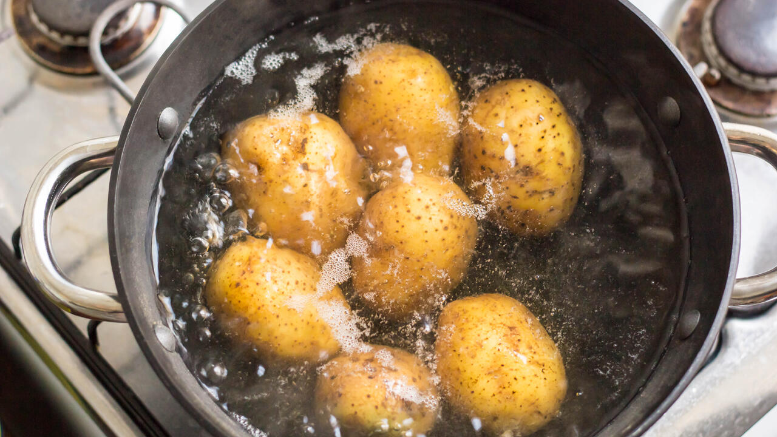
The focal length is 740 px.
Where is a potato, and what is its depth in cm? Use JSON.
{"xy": [522, 157], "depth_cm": 35.7}
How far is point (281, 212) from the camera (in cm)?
35.5
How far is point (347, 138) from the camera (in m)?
0.372
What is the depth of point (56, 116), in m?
0.431
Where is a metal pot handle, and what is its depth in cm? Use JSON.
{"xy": [42, 228], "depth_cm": 30.7}
